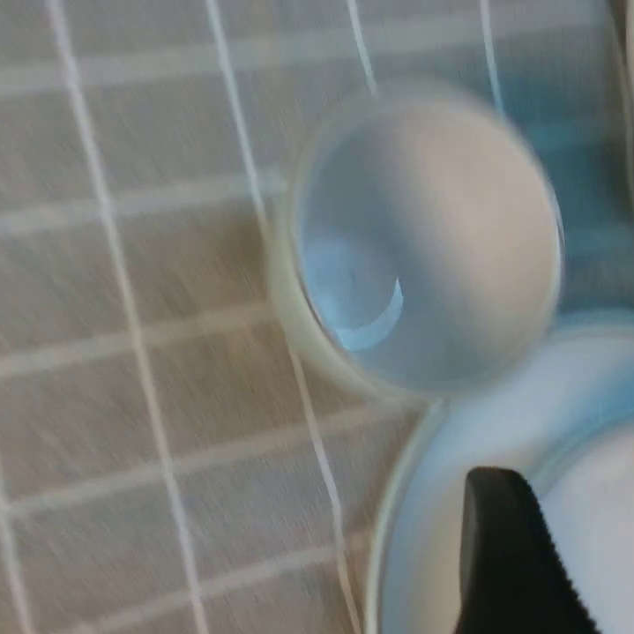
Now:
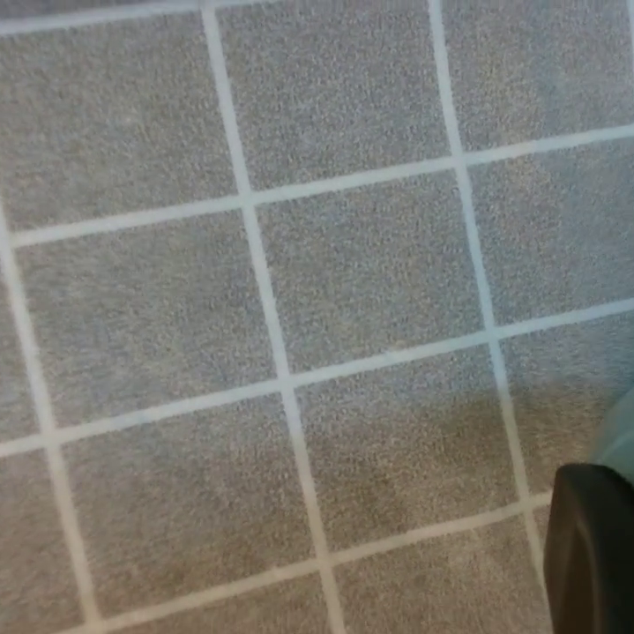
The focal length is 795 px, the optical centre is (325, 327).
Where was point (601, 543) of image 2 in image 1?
on the gripper
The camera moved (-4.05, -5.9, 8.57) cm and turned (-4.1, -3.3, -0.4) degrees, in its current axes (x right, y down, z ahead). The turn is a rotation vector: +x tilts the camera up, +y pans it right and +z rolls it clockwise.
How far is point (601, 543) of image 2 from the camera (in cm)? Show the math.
Same point in image 1: it moves with the camera, so can't triangulate
Depth ≈ 9.4 cm
